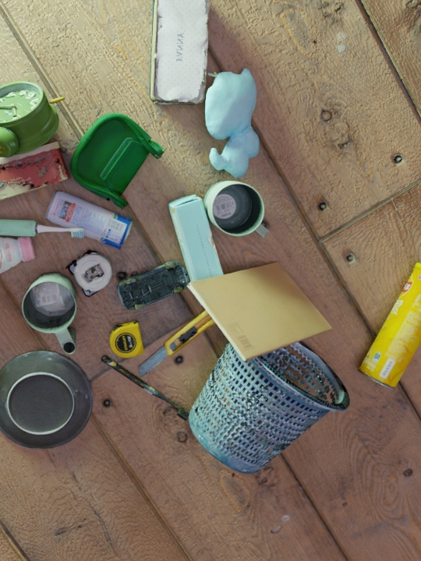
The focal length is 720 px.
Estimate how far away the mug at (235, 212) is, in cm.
114.3
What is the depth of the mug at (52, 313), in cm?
115.3
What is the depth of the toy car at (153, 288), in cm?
119.2
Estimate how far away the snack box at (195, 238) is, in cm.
116.6
